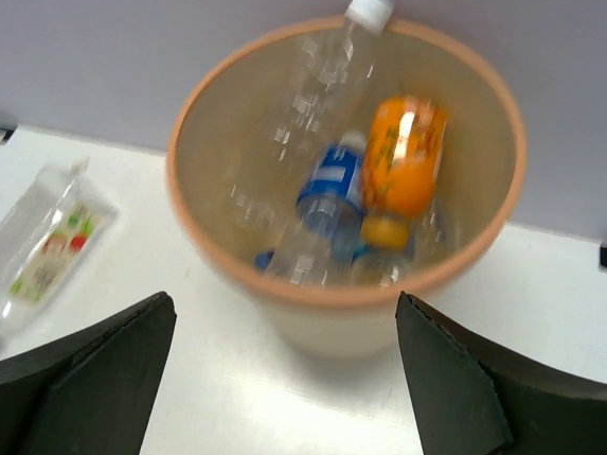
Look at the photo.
Input: After applying np.flipud to the image, which would appear lower, the white cap at x=378, y=14 or the bottle at x=307, y=117? Format: JSON
Output: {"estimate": "the white cap"}
Input: Treating the image as a 2D array with row 0 at the bottom, is the bottle at x=307, y=117 in a lower-numbered row than the white cap at x=378, y=14? Format: JSON
Output: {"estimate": "yes"}
